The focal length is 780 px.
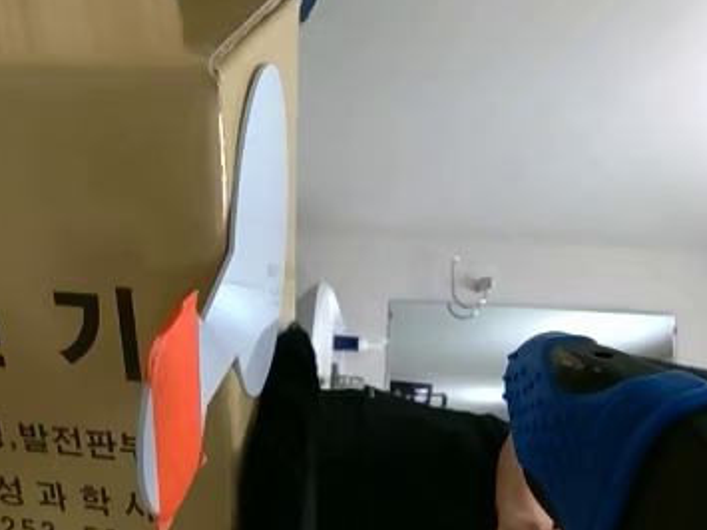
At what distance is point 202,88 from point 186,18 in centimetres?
4.2

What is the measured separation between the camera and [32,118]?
12.1 centimetres

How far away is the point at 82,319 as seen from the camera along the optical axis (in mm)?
138

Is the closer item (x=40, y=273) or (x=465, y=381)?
(x=40, y=273)

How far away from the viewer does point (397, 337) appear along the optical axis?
280.6 cm

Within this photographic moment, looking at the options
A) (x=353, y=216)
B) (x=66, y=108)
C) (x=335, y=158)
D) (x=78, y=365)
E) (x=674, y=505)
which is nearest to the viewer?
(x=674, y=505)

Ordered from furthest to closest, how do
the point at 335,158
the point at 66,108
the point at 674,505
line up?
the point at 335,158
the point at 66,108
the point at 674,505

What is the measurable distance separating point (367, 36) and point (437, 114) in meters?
0.345

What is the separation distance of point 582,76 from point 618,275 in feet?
3.699

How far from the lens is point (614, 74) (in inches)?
67.65

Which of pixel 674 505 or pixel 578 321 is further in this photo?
pixel 578 321

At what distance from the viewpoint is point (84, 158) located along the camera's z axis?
0.124m

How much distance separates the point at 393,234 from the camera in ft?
8.974

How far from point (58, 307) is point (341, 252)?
2669 millimetres

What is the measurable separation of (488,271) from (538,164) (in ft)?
2.212

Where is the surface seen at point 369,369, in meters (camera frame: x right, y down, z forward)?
(0.052, 0.372, 2.767)

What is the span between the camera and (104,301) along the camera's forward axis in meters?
0.136

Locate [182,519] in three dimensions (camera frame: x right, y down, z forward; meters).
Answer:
(-0.037, 0.054, 0.160)

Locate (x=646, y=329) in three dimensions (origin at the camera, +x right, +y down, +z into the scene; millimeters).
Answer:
(955, 219, 2678)

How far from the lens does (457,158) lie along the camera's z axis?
2.142 meters

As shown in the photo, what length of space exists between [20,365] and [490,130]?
1911 mm

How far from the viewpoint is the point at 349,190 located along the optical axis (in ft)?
7.879

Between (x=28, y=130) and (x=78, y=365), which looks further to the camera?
(x=78, y=365)
